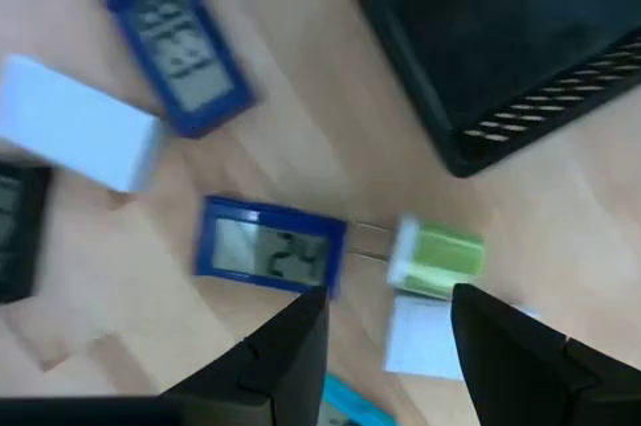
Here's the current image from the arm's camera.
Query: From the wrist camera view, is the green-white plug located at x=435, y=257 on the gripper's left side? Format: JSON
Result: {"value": false}
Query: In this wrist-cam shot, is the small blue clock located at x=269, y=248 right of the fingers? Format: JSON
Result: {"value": false}
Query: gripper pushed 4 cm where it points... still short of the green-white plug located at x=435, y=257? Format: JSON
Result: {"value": true}
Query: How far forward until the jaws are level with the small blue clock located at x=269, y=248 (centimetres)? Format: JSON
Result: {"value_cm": 7.9}
